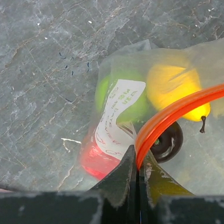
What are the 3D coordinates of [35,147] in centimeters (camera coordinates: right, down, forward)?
(-12.0, 5.7, 37.6)

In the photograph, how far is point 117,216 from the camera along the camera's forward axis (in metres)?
0.043

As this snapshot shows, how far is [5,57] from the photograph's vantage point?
0.377 meters

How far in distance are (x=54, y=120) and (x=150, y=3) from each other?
234 mm

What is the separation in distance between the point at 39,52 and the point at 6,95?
8.5cm

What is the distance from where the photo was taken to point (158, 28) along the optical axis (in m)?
0.350

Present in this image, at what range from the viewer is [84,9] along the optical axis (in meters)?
0.362

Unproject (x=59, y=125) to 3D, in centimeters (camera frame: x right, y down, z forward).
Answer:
(-8.1, 2.0, 37.1)

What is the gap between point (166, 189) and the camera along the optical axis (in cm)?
7.6

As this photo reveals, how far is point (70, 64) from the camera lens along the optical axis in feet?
1.203

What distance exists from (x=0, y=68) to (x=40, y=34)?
3.25 inches

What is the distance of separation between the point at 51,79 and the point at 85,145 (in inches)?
4.59

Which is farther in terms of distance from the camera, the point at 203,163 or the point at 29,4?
the point at 29,4

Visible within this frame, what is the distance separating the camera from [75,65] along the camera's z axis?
366mm

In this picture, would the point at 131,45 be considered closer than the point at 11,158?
Yes

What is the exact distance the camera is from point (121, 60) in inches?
14.04

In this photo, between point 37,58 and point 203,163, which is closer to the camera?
point 203,163

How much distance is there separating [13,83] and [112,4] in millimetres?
195

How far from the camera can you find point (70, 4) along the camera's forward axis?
1.195 ft

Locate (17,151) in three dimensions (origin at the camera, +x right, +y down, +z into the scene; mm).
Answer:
(-147, 63, 379)

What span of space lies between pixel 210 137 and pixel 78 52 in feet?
0.810
